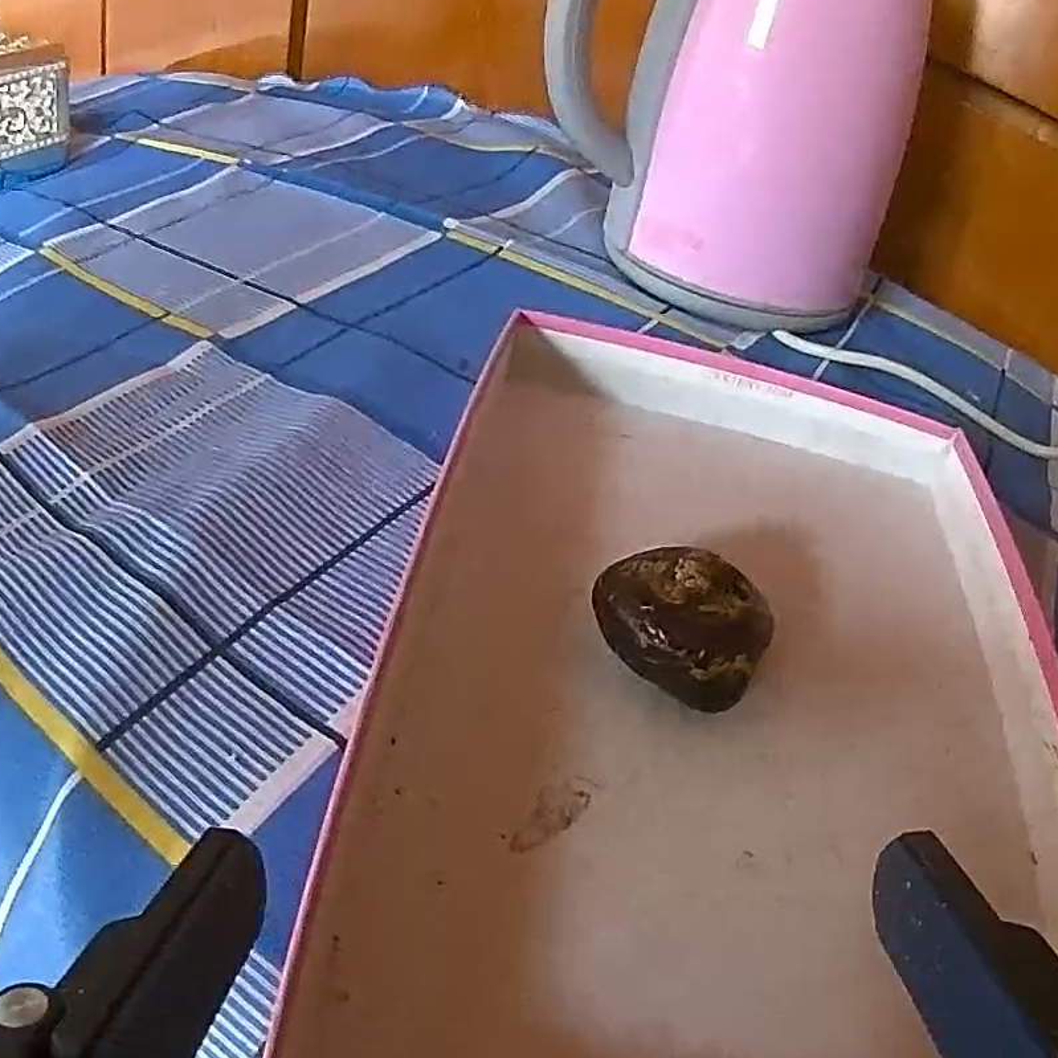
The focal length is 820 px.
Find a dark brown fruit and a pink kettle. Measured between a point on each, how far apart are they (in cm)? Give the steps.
Dark brown fruit: pixel (679, 617), depth ~ 20.5 cm
Pink kettle: pixel (754, 156), depth ~ 32.8 cm
Difference in the image plane ~ 21.7 cm
Depth difference = 32.8 - 20.5 = 12.3 cm
Distance = sqrt(difference in the image plane**2 + depth difference**2) = sqrt(21.7**2 + 12.3**2) = 24.9 cm
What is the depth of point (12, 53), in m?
0.360
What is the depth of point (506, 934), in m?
0.164
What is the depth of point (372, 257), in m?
0.375
